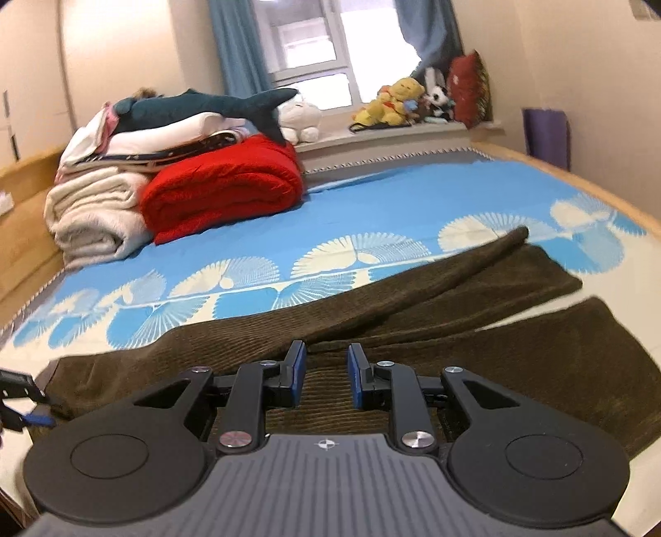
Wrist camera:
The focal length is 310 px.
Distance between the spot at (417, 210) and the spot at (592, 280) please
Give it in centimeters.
48.0 centimeters
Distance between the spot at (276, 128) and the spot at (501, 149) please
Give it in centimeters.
93.1 centimeters
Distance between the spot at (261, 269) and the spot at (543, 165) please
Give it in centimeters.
95.7 centimeters
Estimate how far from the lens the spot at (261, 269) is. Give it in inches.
26.3 inches
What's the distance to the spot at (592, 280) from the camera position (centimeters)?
37.7 centimeters
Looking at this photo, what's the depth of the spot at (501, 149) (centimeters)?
108.8 centimeters
